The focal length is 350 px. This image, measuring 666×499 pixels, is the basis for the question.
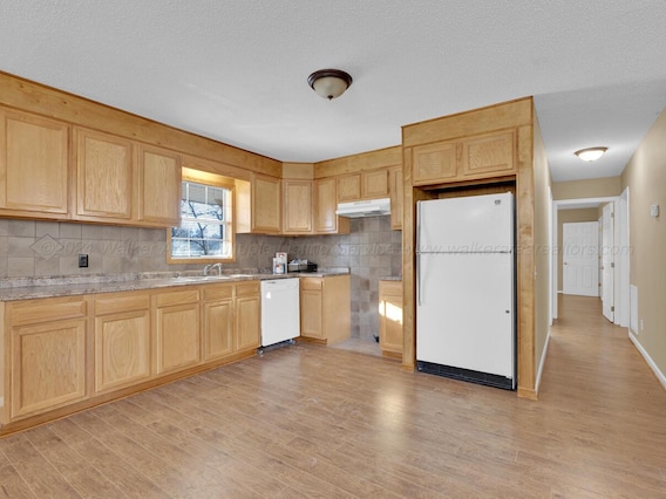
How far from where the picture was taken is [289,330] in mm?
4402

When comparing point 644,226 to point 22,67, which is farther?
point 644,226

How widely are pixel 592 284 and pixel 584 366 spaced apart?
6.56 m

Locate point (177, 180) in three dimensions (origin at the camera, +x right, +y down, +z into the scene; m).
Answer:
(-1.56, -0.69, 3.57)

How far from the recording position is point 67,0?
5.87ft

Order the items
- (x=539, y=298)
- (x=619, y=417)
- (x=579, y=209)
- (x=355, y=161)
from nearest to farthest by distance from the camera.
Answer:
(x=619, y=417) → (x=539, y=298) → (x=355, y=161) → (x=579, y=209)

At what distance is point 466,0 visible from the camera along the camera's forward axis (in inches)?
69.7

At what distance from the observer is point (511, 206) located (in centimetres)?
296

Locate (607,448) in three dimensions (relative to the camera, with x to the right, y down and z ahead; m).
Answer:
(1.65, 1.19, 2.11)

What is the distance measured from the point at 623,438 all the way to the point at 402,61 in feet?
9.16

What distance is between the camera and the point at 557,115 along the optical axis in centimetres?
326

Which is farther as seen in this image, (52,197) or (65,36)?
(52,197)

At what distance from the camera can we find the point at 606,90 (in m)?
2.76

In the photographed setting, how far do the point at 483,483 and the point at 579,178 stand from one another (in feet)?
19.3

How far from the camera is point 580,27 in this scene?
1966 mm

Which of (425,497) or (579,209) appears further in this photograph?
(579,209)

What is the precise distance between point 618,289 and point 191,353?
247 inches

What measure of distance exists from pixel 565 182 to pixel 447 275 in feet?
14.5

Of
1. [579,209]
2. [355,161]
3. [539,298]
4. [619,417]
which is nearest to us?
[619,417]

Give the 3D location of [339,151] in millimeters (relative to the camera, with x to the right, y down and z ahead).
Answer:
(82, -1218, 4403)

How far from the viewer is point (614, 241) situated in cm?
569

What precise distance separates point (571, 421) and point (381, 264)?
2.69 m

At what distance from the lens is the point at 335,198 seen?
4.72 meters
